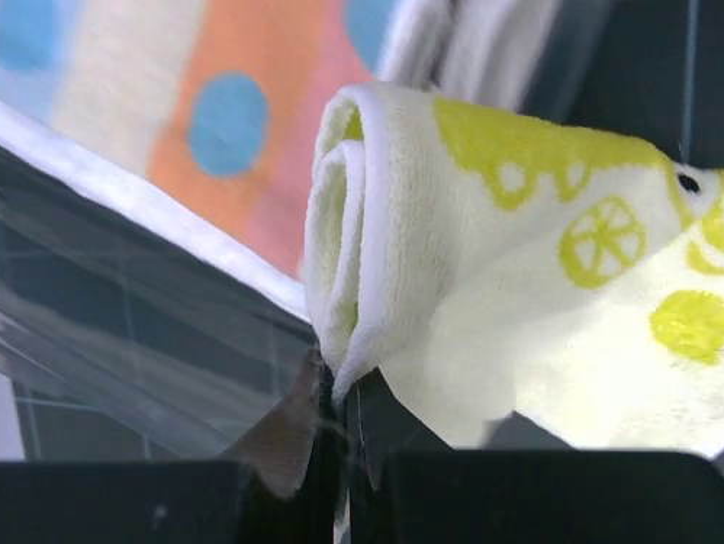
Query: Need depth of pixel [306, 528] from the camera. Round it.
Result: Looks like 2 in.
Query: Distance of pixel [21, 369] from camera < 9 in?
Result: Nope.
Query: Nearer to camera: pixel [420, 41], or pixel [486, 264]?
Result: I'd say pixel [486, 264].
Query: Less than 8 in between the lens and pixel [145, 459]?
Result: Nope.
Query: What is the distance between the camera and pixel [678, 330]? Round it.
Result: Roughly 9 in.
